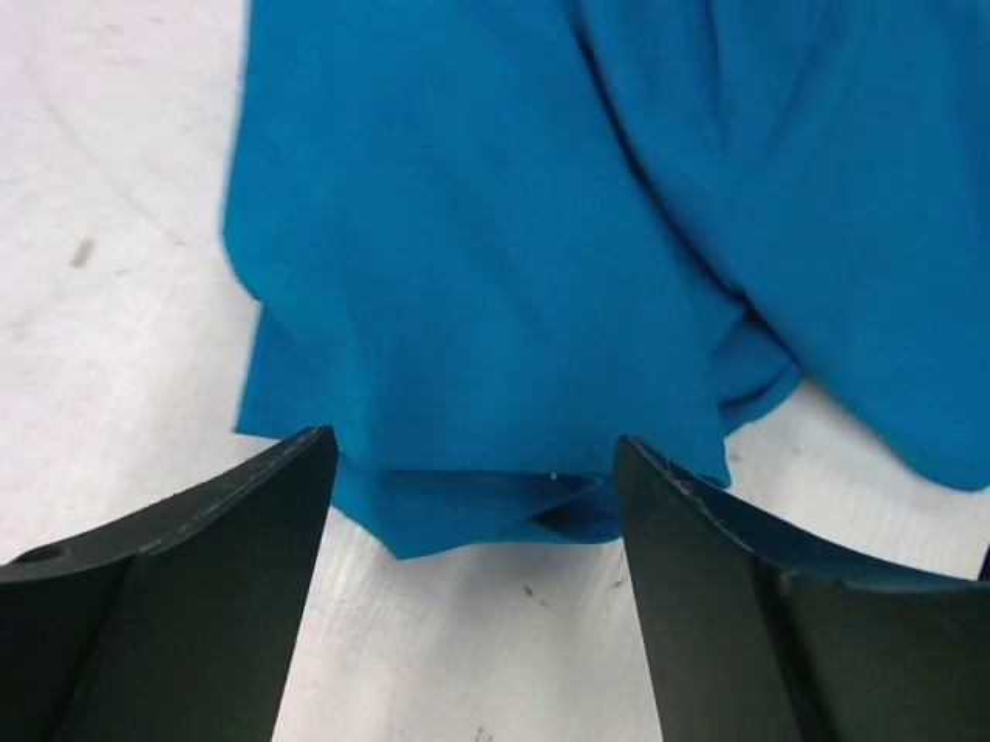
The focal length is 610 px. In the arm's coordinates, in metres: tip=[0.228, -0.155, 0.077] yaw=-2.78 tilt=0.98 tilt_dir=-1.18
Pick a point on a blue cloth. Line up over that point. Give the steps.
Blue cloth: pixel (534, 231)
Where the gripper would land: (480, 446)
Offset right in the picture: about 0.015 m
Offset up in the picture: about 0.066 m
Picture right, in the arm's axes = (cos(yaw), sin(yaw)) = (cos(-2.78), sin(-2.78)) = (-0.935, -0.354)
Picture up, in the arm's axes = (-sin(yaw), cos(yaw)) = (0.354, -0.935)
Move = offset right * picture right + offset up * picture up = 0.015 * (-0.935, -0.354) + 0.066 * (0.354, -0.935) = (0.009, -0.067) m
Target = tip + move = (0.228, -0.155) + (0.009, -0.067) = (0.237, -0.222) m
Distance to move = sqrt(0.009^2 + (-0.067)^2) = 0.068 m
Already lined up (within 0.02 m)? 0.068 >= 0.02, so no
